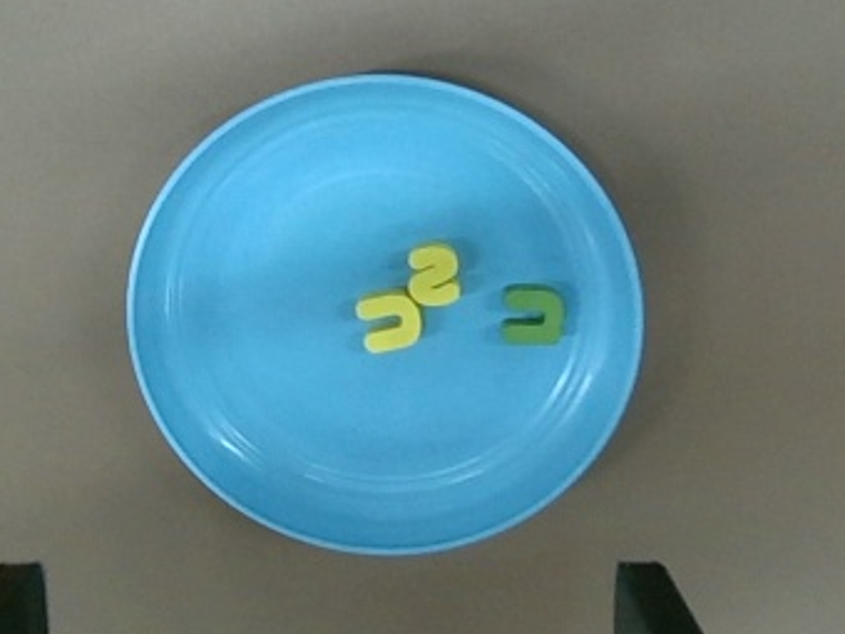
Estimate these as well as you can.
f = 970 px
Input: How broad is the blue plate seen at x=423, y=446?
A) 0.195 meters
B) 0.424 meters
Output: A
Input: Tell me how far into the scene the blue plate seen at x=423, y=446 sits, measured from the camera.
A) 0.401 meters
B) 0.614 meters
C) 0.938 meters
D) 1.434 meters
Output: A
